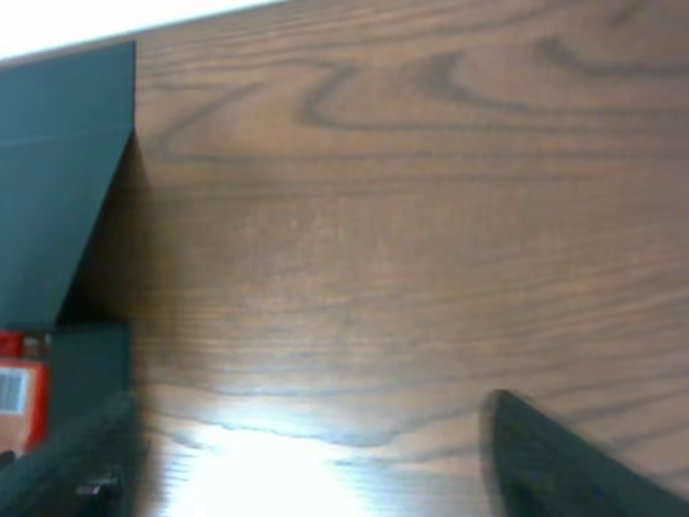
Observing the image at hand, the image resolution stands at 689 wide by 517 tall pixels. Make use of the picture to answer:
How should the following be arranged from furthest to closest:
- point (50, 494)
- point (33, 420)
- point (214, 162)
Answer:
1. point (214, 162)
2. point (33, 420)
3. point (50, 494)

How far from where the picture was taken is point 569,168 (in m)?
0.312

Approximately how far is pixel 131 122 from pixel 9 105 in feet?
0.467

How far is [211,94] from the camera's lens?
1.213ft

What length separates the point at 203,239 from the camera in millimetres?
362

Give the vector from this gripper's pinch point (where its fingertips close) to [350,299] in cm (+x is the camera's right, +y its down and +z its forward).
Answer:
(1.2, -0.5, 24.1)

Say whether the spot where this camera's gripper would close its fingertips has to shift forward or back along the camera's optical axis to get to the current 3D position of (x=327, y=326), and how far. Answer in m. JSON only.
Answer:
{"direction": "forward", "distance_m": 0.243}

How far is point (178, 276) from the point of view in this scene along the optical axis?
0.365 m

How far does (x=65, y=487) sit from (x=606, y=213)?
12.69 inches

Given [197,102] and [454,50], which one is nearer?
[454,50]

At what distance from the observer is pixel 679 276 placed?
0.971ft

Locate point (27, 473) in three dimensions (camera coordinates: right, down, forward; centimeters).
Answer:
(-4.5, 3.1, 6.2)

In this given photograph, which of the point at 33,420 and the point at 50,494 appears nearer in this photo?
the point at 50,494

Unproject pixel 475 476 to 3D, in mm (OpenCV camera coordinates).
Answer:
(85, 142, 311)

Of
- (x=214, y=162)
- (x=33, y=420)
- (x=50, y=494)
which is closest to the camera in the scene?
(x=50, y=494)

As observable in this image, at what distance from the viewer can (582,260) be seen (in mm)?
307

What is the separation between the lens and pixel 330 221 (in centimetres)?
34.2

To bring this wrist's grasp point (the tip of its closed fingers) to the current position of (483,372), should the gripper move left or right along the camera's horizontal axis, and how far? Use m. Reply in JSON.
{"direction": "right", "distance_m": 0.098}

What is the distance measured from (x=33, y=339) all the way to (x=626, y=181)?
44.7 centimetres

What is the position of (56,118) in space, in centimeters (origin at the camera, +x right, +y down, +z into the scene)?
(-26.2, -12.7, 40.0)

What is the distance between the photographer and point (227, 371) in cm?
35.1

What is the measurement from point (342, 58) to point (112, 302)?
10.62 inches

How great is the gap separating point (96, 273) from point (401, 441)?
0.280m

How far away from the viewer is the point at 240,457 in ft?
1.130

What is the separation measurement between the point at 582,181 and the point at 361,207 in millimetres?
143

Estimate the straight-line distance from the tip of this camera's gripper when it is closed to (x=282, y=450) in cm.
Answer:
26.8
